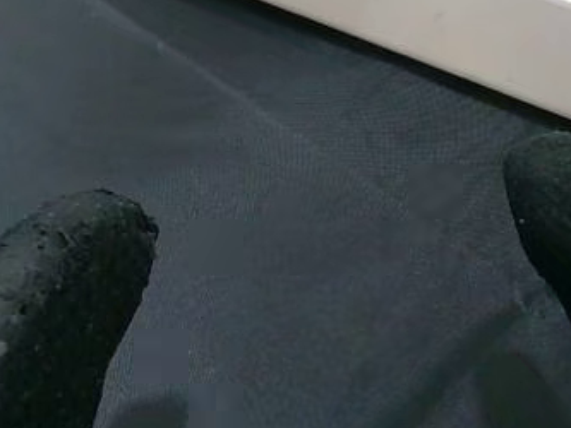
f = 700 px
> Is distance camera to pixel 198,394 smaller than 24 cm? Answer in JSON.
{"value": true}
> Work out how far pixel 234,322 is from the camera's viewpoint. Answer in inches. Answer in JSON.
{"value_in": 5.8}
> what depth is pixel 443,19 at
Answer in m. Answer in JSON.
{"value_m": 0.192}
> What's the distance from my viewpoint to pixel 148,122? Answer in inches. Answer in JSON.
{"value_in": 7.1}
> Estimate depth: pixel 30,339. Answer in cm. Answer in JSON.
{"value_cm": 6.9}
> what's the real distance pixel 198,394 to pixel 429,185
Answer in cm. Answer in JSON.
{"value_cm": 7.7}
